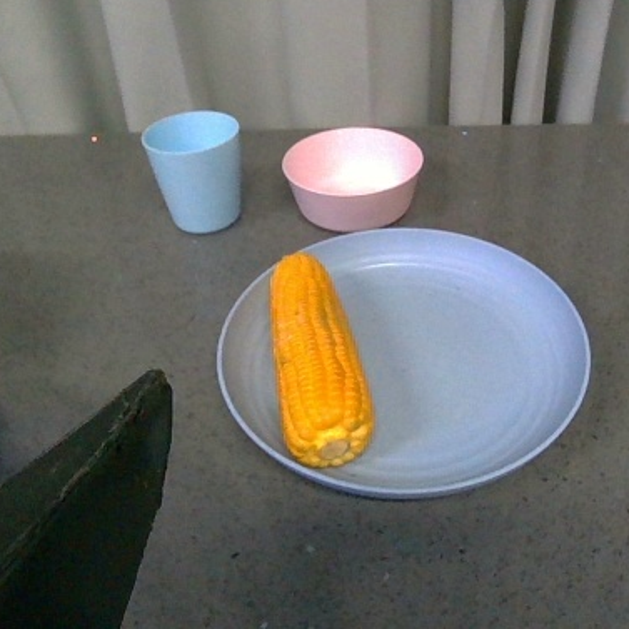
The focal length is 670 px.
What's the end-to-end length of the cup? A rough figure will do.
4 inches
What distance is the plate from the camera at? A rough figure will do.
17 inches
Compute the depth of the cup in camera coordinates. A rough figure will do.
20 inches
